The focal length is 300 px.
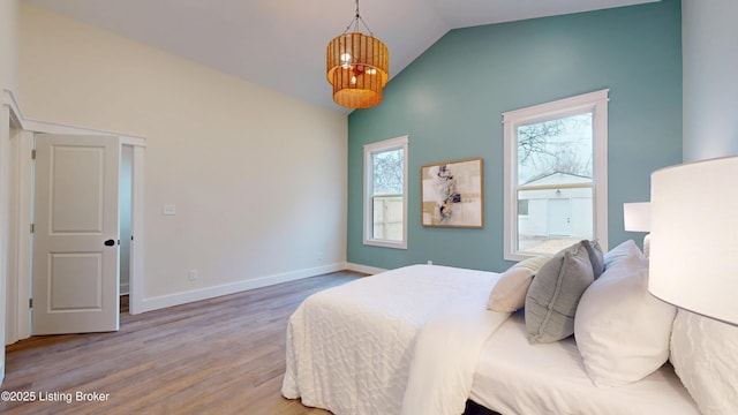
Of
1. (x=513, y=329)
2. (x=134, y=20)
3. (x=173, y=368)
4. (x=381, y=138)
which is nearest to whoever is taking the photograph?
(x=513, y=329)

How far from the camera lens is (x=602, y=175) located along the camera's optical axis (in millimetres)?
3154

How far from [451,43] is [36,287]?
5.56 meters

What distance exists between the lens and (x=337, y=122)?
5621 millimetres

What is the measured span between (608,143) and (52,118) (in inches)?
222

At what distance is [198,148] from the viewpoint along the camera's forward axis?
12.9 ft

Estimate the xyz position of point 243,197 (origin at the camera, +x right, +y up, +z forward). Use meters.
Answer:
(-1.83, 0.14, 4.37)

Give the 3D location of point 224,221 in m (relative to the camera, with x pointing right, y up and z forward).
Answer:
(-2.02, -0.20, 4.17)

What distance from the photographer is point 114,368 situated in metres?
2.26

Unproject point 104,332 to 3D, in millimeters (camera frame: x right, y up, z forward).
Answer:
(-2598, -1228, 2938)

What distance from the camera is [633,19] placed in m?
3.00

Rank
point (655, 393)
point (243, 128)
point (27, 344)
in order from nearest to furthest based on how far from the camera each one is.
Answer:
point (655, 393), point (27, 344), point (243, 128)

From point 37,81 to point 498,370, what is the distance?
14.7 ft

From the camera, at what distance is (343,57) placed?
238 cm

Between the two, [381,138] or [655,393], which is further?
[381,138]

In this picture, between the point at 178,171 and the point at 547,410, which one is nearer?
the point at 547,410

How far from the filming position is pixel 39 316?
2.84m

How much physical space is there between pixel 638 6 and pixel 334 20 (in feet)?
10.6

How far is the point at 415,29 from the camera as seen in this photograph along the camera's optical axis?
418 cm

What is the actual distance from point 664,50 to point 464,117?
2012 millimetres

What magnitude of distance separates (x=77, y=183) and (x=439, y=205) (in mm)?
4194

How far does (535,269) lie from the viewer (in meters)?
1.56

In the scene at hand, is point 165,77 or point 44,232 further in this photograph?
point 165,77
